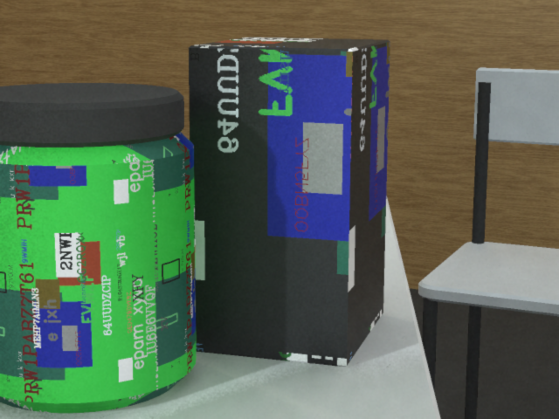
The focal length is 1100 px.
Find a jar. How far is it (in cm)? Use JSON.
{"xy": [94, 245], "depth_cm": 36.7}
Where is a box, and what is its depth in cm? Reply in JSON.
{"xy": [289, 195], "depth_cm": 42.3}
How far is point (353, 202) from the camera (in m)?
0.423
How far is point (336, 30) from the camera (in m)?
3.710
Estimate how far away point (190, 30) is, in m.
3.932
